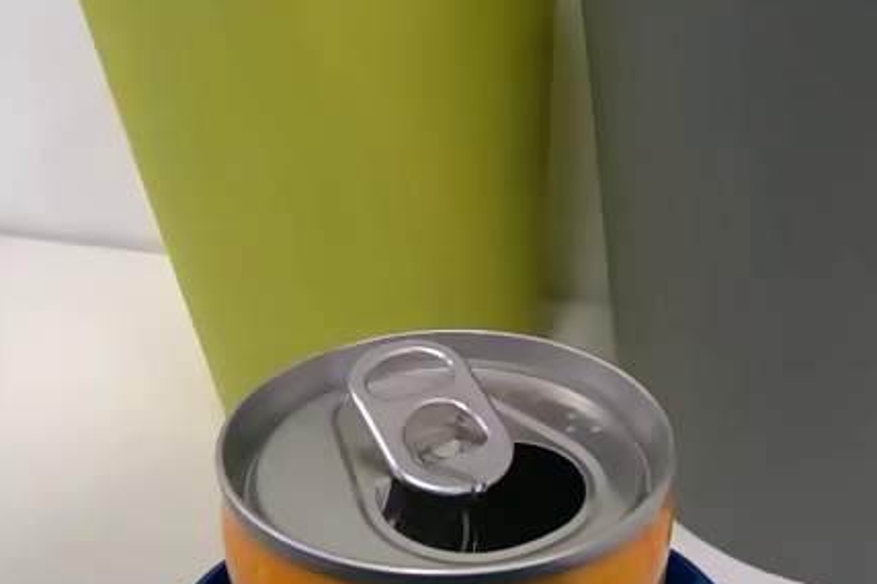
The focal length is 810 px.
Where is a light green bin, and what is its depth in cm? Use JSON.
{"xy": [312, 95], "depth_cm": 26.3}
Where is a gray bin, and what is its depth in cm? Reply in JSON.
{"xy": [763, 7], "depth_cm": 18.4}
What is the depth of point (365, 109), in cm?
26.8
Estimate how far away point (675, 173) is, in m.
0.23
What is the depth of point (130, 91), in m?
0.28
